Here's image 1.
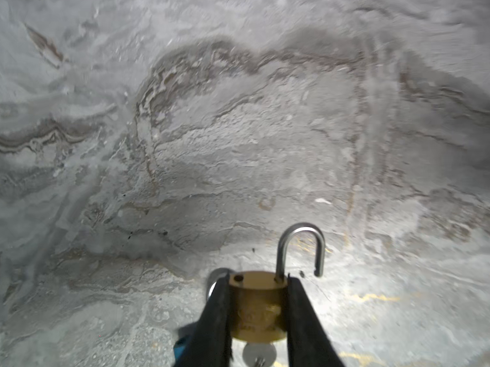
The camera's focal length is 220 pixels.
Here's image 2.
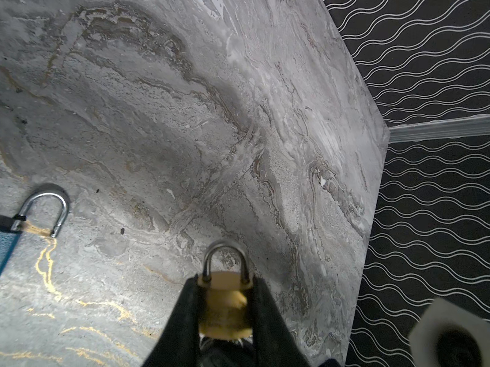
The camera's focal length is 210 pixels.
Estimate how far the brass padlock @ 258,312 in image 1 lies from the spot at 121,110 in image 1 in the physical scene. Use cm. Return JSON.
{"result_cm": 19.8}

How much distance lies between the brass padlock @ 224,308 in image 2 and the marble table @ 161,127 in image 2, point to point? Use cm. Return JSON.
{"result_cm": 20.1}

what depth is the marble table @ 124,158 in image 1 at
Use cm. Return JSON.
{"result_cm": 19.7}

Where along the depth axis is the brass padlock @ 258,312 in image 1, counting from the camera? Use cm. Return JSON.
{"result_cm": 7.6}

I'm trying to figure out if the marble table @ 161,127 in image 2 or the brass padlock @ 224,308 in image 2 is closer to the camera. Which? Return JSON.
{"result": "brass padlock"}

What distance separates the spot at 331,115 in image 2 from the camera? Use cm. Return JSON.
{"result_cm": 46.3}

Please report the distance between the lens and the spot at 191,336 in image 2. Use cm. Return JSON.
{"result_cm": 6.3}

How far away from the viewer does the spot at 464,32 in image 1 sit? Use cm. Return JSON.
{"result_cm": 20.4}

